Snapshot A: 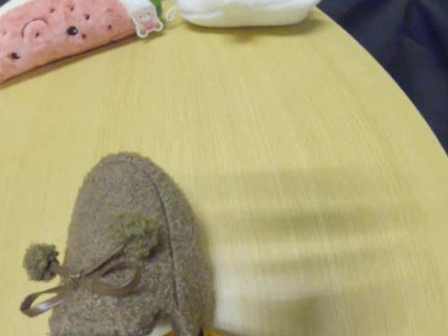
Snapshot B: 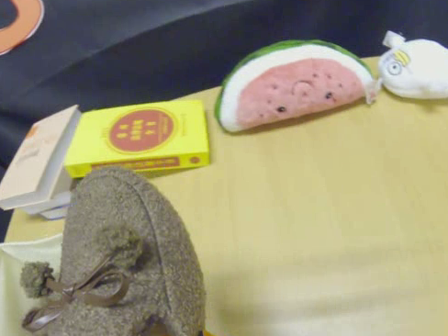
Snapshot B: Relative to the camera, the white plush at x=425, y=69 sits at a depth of 0.421 metres.
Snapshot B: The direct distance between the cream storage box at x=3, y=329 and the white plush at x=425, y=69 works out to 0.859 metres.
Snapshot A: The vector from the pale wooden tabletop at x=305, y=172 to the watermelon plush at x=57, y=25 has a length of 0.356 metres.
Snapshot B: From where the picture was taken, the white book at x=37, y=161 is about 0.534 metres away.
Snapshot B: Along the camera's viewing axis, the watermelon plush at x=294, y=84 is 0.477 metres out.
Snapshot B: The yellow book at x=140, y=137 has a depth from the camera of 0.536 metres.
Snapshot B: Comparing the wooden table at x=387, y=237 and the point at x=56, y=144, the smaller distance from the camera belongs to the wooden table at x=387, y=237.
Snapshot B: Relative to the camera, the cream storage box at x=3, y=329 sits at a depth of 0.275 metres.
